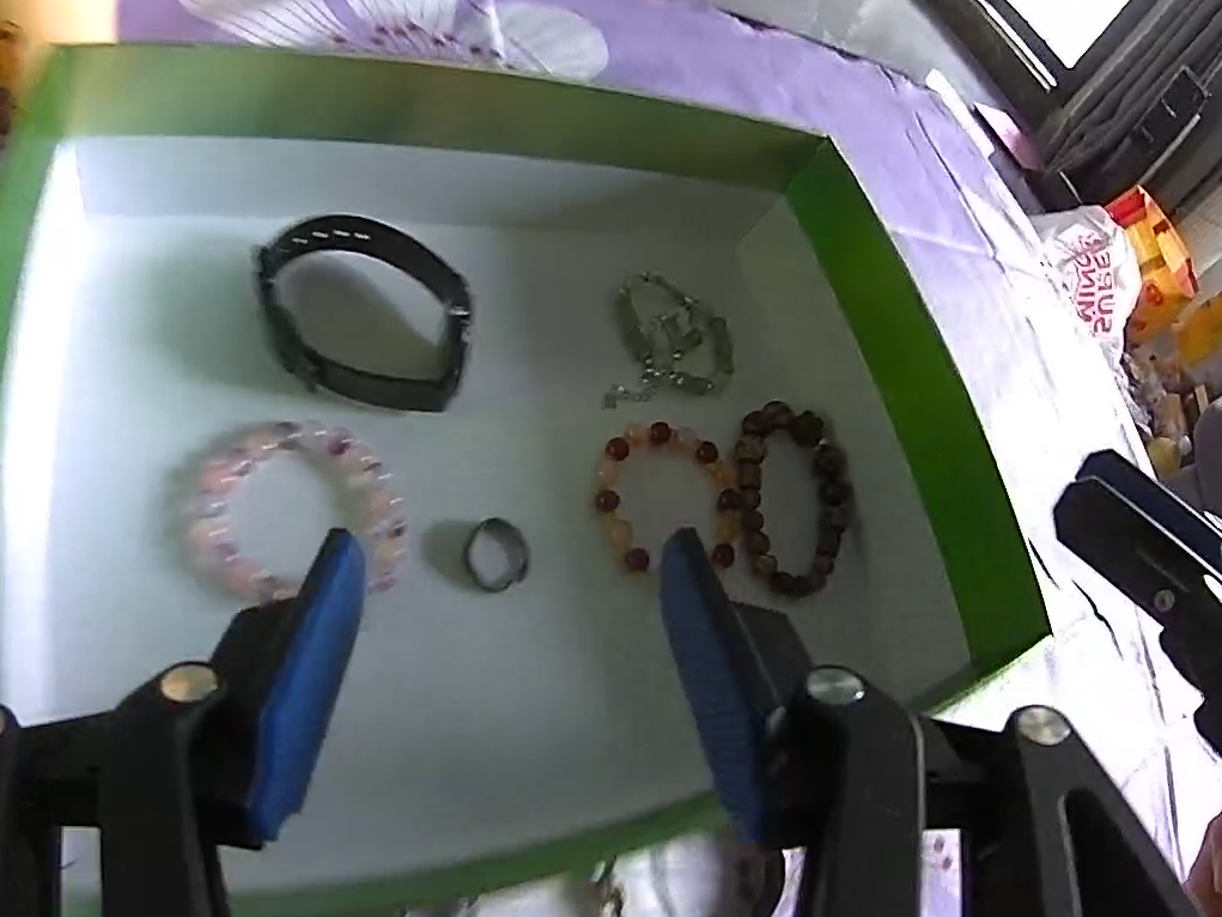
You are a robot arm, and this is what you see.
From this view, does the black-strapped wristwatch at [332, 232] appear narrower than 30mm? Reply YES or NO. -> NO.
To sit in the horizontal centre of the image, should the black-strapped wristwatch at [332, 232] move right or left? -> Right.
